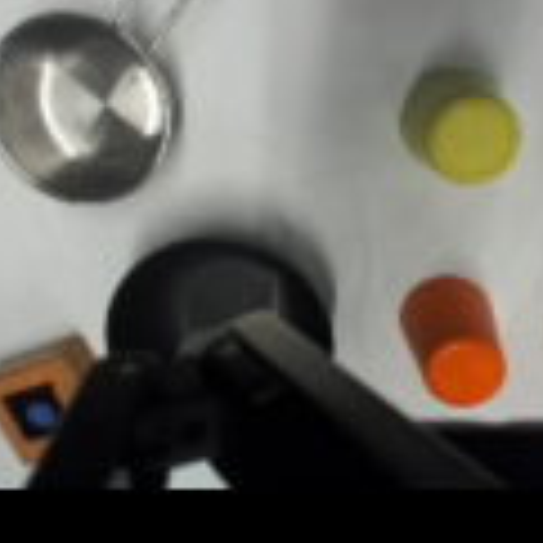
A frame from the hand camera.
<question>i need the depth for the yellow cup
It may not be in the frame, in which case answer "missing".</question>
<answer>12.5in</answer>
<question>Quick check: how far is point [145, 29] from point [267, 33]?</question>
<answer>3.6in</answer>
